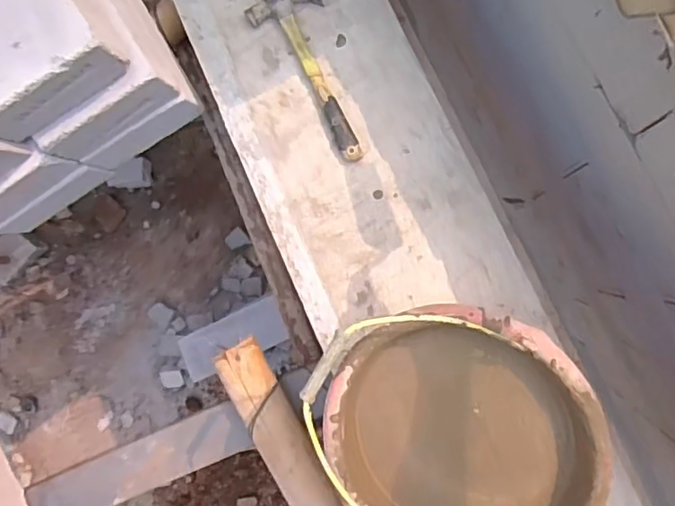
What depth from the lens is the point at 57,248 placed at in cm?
266.0

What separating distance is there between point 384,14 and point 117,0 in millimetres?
373

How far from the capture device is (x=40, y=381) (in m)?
2.624

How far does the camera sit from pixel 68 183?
36.13 inches

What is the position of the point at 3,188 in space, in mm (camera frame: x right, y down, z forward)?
(-475, -93, 826)

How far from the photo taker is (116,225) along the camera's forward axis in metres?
2.602

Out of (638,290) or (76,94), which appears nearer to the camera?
(76,94)

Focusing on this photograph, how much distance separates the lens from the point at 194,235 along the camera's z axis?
2583mm

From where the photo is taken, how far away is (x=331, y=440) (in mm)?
619

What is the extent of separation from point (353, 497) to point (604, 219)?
60.6 cm

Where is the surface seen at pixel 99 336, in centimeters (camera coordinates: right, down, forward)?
(-106.1, 36.9, 262.3)

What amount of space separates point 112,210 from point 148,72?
6.367ft

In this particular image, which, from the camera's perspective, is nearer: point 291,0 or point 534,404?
point 534,404

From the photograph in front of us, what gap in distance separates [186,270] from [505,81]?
5.929 ft

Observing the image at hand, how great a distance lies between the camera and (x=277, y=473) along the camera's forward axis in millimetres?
914

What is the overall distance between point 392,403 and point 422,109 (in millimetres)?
402

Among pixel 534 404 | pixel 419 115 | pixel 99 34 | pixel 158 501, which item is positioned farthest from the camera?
pixel 158 501

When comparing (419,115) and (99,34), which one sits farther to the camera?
(419,115)

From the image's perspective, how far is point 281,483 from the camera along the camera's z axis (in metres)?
0.920

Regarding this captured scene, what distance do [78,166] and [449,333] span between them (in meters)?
0.621

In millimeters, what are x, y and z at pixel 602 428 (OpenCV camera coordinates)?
(265, 174, 578)

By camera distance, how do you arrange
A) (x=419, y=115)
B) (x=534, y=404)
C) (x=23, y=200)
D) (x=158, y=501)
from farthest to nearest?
(x=158, y=501) > (x=23, y=200) > (x=419, y=115) > (x=534, y=404)

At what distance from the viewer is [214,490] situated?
2.324 metres
